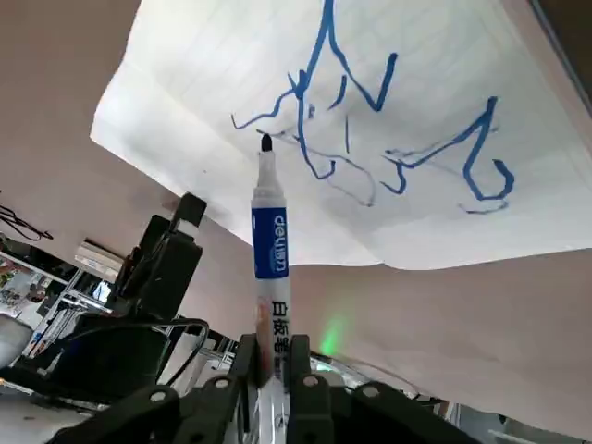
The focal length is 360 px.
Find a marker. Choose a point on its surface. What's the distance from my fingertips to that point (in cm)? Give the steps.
Where the fingertips would meet: at (277, 349), depth ~ 15.6 cm
Marker: at (268, 203), depth ~ 13.6 cm
Ahead = object depth - fingertip depth = 13.6 - 15.6 = -2.0 cm
Right of the fingertips ~ -0.2 cm
Down from the fingertips ~ -6.2 cm
Straight-line distance = sqrt(ahead**2 + right**2 + down**2) = sqrt((-2.0)**2 + (-0.2)**2 + (-6.2)**2) = 6.5 cm
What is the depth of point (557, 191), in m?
0.15
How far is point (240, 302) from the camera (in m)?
0.67
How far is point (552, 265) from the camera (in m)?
0.20
